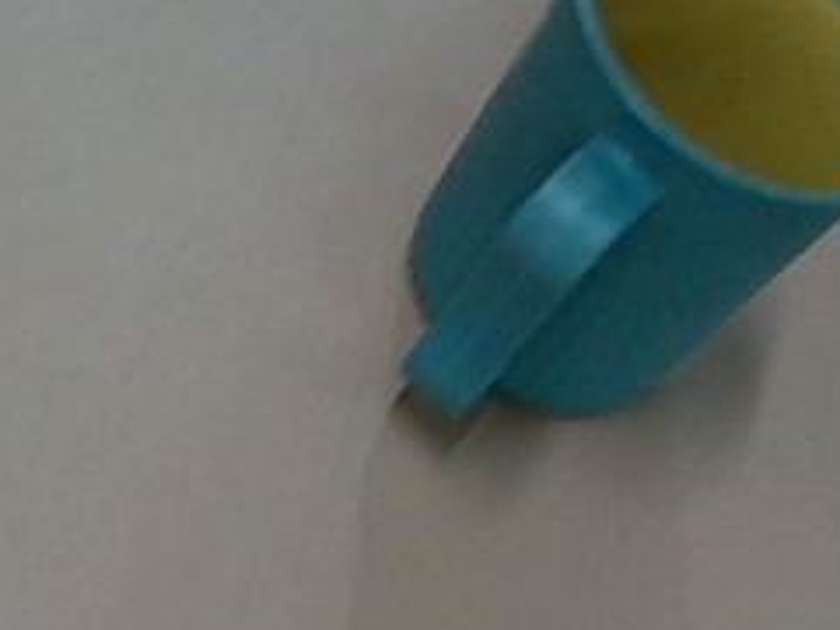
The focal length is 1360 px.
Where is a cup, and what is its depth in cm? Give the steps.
Pixel: (705, 96)
Endpoints: (490, 96), (777, 271)
Apparent size = √((777 − 490)² + (271 − 96)²) = 336 px
Actual size ≈ 7.0 cm
Distance = focal length × actual size / apparent size = 1360 × 7.0 / 336 = 28.3 cm
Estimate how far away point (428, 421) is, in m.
0.316
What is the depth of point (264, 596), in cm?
28.3
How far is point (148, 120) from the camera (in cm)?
32.6
